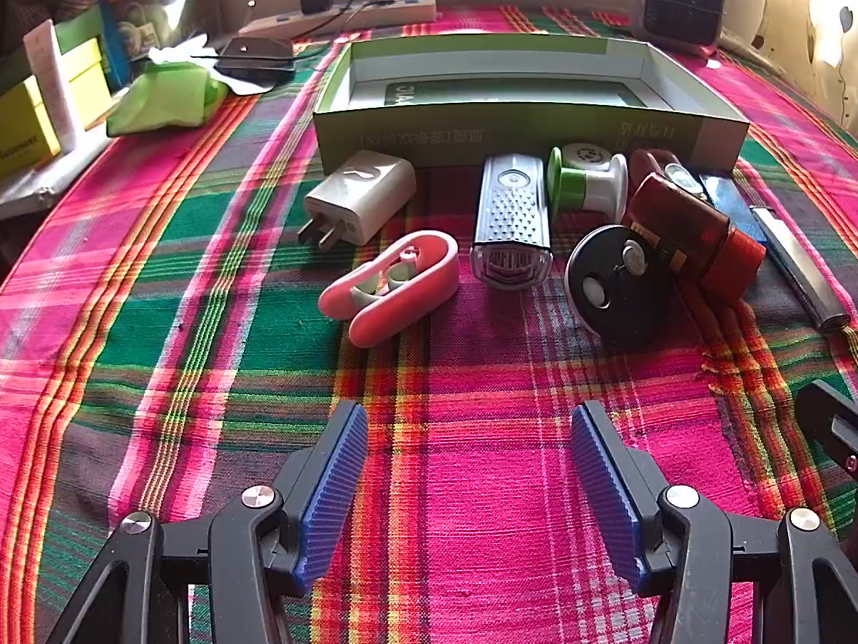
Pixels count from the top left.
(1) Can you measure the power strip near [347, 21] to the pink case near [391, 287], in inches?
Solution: ~16.7 in
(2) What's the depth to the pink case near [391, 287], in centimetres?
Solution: 14.2 cm or so.
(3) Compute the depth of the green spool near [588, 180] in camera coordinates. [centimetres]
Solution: It's 17.1 cm away.
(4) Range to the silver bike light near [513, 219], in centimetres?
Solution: Estimated at 15.6 cm.
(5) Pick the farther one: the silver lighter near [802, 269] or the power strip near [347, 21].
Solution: The power strip is the farther one.
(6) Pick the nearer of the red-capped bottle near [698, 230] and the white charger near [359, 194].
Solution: I'd say the red-capped bottle.
